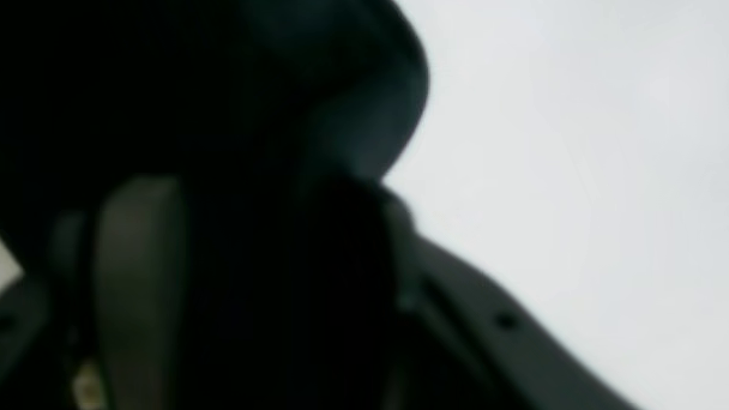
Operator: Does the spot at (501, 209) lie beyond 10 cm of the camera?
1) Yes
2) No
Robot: 1)
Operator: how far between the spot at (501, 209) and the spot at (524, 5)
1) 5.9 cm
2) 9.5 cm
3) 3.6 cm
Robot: 1)
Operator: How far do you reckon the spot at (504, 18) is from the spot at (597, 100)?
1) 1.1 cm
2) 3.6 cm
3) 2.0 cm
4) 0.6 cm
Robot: 2)
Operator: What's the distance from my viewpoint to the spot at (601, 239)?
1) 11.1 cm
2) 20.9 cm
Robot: 2)
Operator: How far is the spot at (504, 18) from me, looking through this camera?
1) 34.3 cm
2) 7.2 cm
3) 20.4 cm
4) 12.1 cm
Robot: 3)
